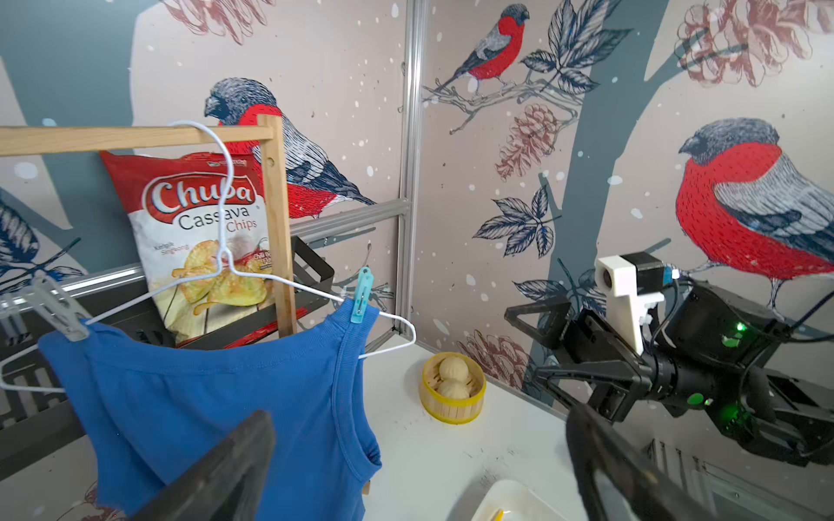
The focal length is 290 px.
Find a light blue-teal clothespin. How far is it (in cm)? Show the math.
Location: (362, 296)
Endpoints: (356, 323), (368, 267)
Span in the image = sqrt((368 - 356)**2 + (323 - 267)**2) = 57 px
True span ~ 6.0 cm
Depth = focal length * true span / span in the image = 290 * 6.0 / 57 = 30.5 cm
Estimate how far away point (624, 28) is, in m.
0.53
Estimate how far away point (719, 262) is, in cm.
54.7
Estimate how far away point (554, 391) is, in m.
0.27
